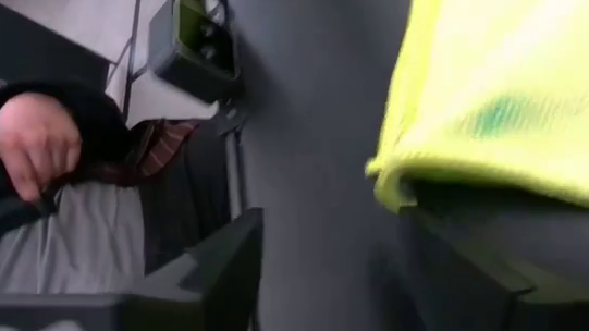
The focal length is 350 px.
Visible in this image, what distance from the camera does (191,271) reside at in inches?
2.57

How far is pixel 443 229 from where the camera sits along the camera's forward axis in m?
0.09

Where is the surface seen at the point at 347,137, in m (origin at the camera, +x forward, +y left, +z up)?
(0.161, -0.024, 0.013)

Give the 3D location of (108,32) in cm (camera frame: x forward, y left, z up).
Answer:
(247.1, 132.5, 94.8)

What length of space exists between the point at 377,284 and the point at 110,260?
0.48 m

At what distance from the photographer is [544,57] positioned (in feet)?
0.35

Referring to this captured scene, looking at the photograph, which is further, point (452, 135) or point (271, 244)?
point (271, 244)

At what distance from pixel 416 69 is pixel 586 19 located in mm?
54

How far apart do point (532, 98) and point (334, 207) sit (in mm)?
83

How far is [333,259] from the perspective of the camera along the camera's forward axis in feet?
0.48

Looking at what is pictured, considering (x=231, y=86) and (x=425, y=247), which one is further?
(x=231, y=86)

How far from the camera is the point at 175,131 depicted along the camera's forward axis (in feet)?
2.15

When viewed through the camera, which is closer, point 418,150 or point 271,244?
point 418,150

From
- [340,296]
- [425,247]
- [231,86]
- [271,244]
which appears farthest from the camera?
[231,86]

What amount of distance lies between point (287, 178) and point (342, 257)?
0.161 feet

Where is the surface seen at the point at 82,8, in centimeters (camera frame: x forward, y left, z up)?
(291.2, 178.6, 132.2)

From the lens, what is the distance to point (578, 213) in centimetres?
10.3

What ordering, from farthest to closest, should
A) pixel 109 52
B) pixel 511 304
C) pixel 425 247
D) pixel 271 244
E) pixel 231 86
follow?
pixel 109 52 → pixel 231 86 → pixel 271 244 → pixel 425 247 → pixel 511 304

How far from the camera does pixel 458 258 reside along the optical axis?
7.2cm

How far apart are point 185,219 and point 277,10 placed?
1.288 ft

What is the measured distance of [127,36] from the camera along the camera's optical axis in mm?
2278

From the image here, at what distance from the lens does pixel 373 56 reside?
16.5 centimetres
